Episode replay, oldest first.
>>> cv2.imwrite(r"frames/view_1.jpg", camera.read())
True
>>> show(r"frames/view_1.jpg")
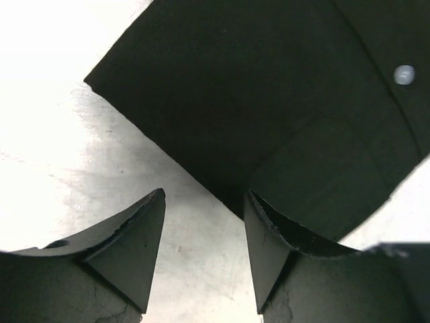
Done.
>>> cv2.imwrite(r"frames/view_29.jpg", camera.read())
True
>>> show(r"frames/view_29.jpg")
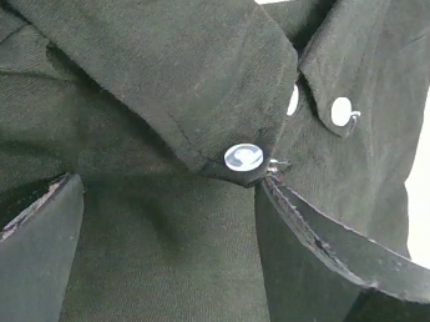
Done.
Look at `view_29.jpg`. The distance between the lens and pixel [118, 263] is 15.6 cm.
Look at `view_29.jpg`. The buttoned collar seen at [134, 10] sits 11.4 cm from the camera.
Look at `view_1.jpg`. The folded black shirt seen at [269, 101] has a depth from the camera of 17.9 cm.
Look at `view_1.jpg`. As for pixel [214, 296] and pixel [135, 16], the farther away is pixel [214, 296].
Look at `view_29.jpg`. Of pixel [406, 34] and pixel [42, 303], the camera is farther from pixel [406, 34].
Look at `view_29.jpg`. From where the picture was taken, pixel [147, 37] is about 12.0 cm away.
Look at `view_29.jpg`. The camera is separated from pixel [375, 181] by 24.3 cm.
